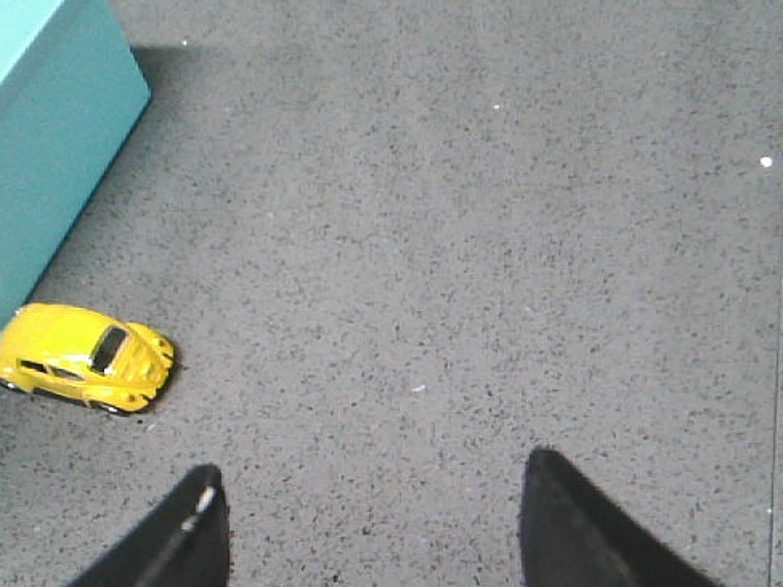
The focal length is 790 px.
distance, fingertips to the blue box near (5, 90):
0.40 m.
